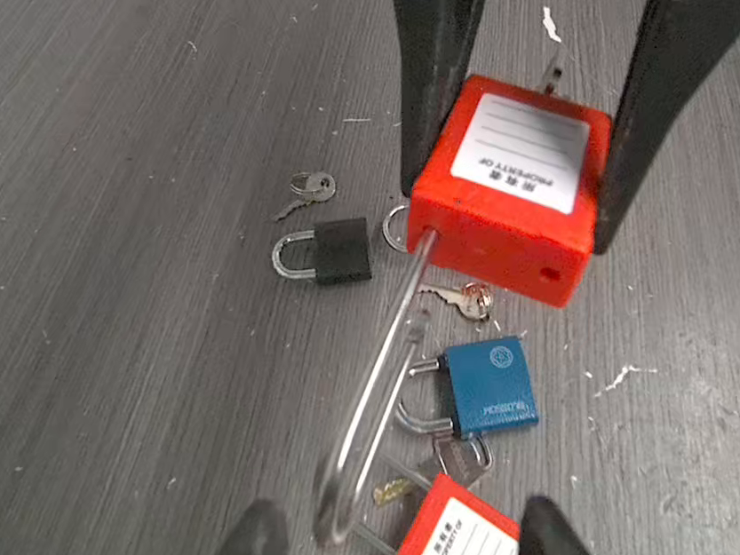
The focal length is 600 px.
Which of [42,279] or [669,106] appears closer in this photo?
[669,106]

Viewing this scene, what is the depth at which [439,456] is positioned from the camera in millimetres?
267

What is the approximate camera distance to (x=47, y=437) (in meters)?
0.29

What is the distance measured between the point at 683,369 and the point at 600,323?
4.0 centimetres

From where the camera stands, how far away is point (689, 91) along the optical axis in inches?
4.16

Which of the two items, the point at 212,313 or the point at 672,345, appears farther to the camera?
the point at 212,313

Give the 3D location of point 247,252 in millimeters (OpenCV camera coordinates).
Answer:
(-65, -15, 326)

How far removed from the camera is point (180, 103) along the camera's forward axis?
382 mm

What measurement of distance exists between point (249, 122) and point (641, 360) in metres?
0.26

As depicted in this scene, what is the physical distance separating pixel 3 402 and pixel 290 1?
0.30 meters

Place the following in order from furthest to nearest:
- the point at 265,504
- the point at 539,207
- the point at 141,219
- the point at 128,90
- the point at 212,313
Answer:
1. the point at 128,90
2. the point at 141,219
3. the point at 212,313
4. the point at 539,207
5. the point at 265,504

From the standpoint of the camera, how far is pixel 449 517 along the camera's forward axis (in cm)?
23.9

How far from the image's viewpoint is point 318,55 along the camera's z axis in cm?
39.2

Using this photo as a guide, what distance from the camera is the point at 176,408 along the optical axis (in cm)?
29.1

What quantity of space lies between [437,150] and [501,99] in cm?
2.3

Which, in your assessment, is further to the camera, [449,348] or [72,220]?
[72,220]

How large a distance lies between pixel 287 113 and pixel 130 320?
0.15 m

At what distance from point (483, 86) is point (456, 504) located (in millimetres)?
159

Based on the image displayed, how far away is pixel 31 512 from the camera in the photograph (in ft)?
0.91

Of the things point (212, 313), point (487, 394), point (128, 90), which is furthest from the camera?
point (128, 90)

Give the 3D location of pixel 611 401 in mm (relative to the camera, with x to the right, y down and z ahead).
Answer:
(110, 51, 272)

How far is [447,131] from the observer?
0.438 feet

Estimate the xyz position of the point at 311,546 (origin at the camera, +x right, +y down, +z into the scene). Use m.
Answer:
(-0.023, 0.100, 0.259)
